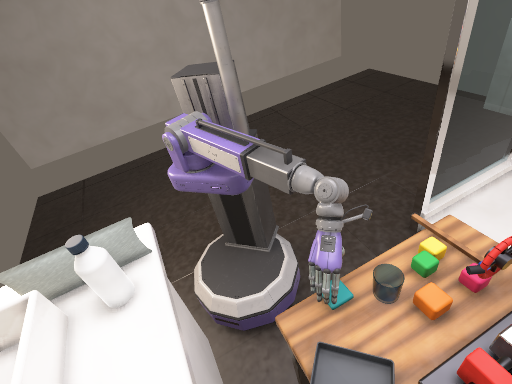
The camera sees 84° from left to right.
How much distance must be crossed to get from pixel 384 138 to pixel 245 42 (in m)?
2.56

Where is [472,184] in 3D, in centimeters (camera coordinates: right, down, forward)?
(137.1, -4.8, 181.5)

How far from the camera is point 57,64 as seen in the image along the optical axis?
3335 mm

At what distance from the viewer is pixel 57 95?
3.48 metres

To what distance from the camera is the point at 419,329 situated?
2.169 feet

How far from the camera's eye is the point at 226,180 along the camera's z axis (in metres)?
1.03

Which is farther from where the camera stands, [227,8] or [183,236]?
[227,8]

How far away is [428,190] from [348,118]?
174.1 centimetres

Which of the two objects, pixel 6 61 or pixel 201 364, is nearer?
pixel 201 364

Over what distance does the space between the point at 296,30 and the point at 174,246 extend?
12.546 ft

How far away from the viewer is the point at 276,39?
4299mm

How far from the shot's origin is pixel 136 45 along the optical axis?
11.730ft

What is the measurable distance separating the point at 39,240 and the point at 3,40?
223.5 centimetres

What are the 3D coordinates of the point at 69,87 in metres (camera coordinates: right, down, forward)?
(-2.274, -1.274, 3.494)

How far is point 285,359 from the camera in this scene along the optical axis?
1.41 metres

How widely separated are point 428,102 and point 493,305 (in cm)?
302.3

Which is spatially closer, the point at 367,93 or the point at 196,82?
the point at 196,82

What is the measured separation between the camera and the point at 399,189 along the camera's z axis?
2161 millimetres

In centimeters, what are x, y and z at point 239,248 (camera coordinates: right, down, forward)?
(-9.7, 33.2, 168.3)

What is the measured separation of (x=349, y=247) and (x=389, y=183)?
724 millimetres

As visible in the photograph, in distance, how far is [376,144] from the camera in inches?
105.37

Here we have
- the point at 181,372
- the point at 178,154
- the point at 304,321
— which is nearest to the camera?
the point at 181,372

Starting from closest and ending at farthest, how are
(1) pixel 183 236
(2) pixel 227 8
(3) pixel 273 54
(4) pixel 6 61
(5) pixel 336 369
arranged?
(5) pixel 336 369 → (1) pixel 183 236 → (4) pixel 6 61 → (2) pixel 227 8 → (3) pixel 273 54
